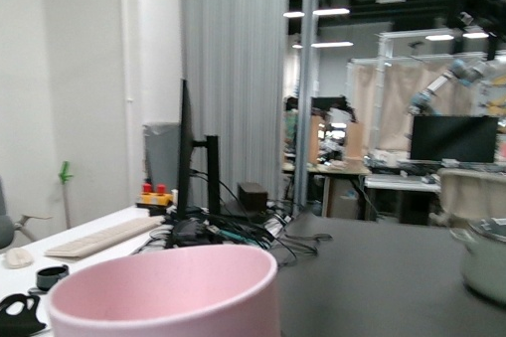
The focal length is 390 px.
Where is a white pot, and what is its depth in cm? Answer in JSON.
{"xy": [494, 260], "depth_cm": 77.1}
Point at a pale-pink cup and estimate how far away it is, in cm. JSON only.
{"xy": [167, 333], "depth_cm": 8.9}
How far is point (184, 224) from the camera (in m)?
1.17
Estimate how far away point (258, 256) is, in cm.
13.1
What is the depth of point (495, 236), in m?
0.77
